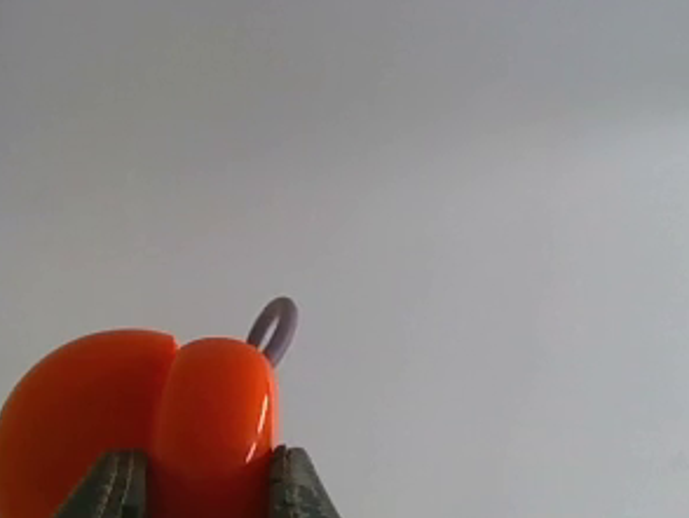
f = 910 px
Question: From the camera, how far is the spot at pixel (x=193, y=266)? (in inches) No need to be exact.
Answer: 32

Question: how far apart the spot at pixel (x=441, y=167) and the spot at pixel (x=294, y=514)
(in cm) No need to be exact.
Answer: 79

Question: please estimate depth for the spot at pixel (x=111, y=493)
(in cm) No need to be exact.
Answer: 11

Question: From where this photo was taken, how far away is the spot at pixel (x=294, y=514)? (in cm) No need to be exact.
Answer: 11

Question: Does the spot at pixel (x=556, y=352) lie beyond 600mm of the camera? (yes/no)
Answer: yes

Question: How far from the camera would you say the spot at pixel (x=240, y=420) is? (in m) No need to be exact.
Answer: 0.14

